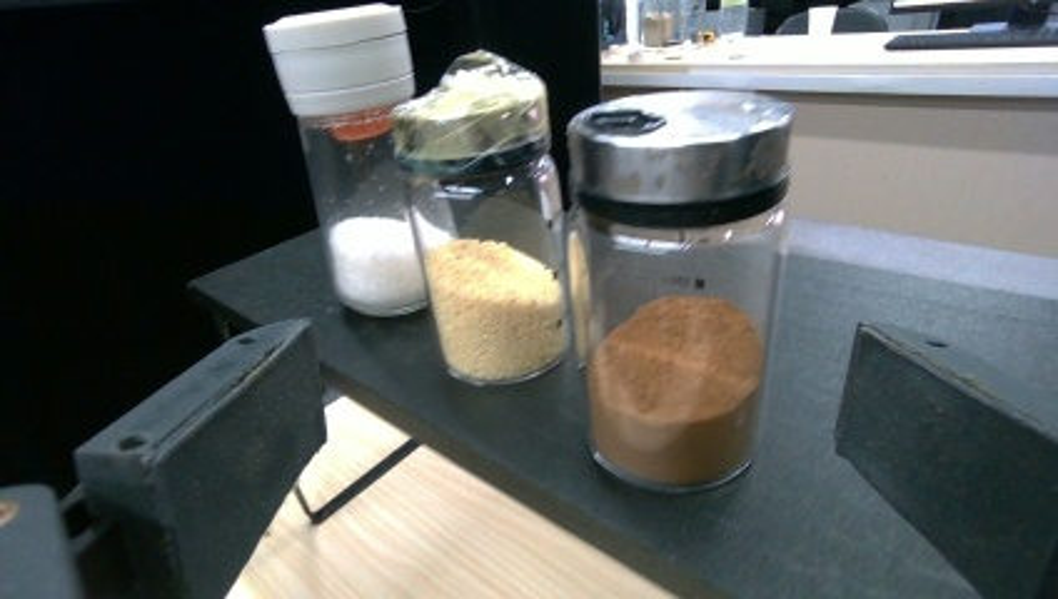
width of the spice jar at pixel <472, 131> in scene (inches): 2
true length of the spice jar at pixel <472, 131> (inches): 5
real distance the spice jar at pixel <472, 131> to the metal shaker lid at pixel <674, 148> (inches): 3
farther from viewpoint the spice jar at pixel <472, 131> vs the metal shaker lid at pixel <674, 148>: spice jar
